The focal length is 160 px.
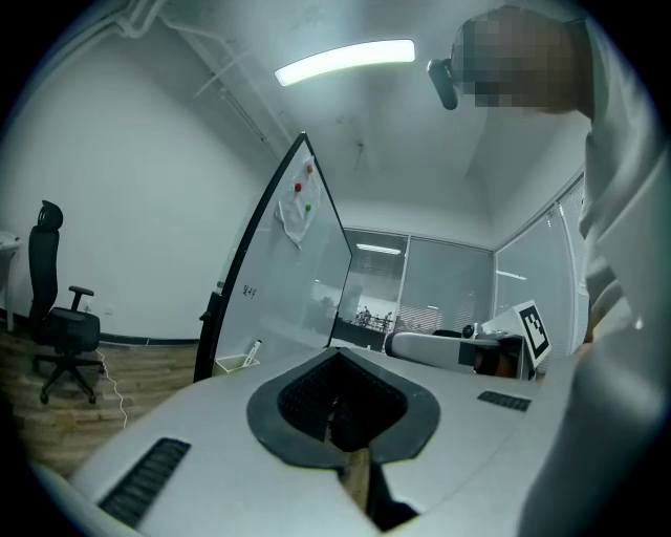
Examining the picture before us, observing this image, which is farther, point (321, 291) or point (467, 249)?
point (467, 249)

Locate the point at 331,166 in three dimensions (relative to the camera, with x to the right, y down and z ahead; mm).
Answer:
(-57, -1980, 2711)

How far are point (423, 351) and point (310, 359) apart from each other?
93 millimetres

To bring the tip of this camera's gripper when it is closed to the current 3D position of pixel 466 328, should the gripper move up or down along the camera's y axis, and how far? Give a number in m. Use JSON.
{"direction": "down", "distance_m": 0.023}

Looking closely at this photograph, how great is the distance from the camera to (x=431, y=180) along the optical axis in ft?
7.030

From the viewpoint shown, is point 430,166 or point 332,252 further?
point 430,166

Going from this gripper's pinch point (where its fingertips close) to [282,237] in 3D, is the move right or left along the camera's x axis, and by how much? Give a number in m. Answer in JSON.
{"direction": "left", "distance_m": 0.178}

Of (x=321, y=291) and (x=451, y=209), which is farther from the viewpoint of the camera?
(x=451, y=209)

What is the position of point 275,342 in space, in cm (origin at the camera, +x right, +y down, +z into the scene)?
(-23.3, 28.6, 56.6)

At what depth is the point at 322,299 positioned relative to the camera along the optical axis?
99.2 cm

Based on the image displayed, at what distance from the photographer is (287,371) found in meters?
0.073

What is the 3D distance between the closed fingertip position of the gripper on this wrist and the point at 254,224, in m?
0.376

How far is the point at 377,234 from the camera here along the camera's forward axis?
2198 mm

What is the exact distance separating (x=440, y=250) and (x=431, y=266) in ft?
0.921

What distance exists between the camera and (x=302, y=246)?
62.7 cm

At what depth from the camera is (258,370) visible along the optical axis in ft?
0.234

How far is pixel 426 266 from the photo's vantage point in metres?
1.899

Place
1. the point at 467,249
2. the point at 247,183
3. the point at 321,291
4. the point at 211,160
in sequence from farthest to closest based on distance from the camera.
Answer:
1. the point at 247,183
2. the point at 467,249
3. the point at 211,160
4. the point at 321,291

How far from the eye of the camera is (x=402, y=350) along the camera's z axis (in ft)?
0.398

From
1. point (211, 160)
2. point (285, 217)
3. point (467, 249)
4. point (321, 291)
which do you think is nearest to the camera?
point (285, 217)

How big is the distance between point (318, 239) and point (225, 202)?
195.0cm

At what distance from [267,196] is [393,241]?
199.6 centimetres

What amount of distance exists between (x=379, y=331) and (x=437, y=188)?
92.33 inches

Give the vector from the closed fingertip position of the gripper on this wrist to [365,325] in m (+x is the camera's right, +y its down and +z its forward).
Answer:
(0.384, 0.669, 1.834)

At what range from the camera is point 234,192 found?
75.25 inches

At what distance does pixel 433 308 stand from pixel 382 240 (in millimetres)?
1133

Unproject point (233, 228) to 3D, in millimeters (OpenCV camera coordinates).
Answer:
(-1478, -604, 2037)
